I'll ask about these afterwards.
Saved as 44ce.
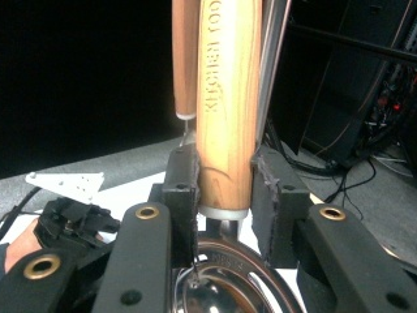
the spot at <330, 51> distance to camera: 1.371 metres.
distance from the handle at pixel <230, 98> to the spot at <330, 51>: 1.479 metres.
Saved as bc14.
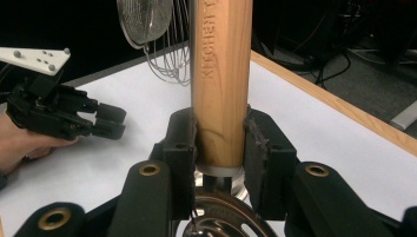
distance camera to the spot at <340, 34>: 1.658 metres.
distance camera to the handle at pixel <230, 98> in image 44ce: 0.095 metres.
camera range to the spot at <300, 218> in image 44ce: 0.077 metres.
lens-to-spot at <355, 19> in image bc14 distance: 1.664 metres.
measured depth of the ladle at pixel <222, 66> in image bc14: 0.093 metres.
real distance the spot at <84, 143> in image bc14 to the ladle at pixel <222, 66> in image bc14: 0.354 metres.
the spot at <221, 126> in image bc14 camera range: 0.096 metres.
